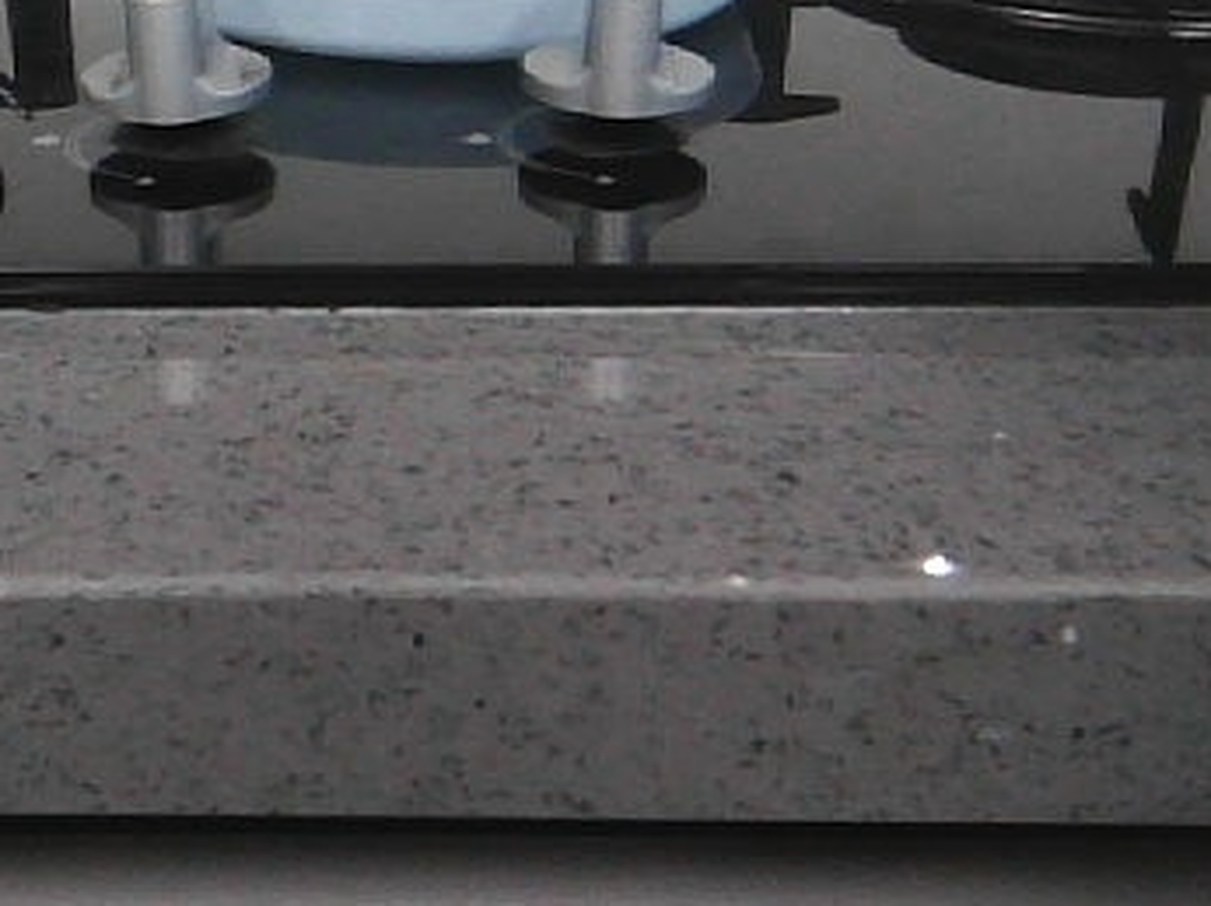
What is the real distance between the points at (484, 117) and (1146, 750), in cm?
22.0
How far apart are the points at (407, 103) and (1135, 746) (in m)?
0.229
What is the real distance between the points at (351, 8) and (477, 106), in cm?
3.8
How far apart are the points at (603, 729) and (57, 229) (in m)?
0.659
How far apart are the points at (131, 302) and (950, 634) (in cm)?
15.2
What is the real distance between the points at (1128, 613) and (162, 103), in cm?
20.4
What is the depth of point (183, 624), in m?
0.236
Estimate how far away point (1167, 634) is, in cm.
23.4
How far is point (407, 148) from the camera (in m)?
0.417
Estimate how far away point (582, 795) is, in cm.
24.5
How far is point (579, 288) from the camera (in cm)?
31.1
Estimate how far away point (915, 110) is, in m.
0.831
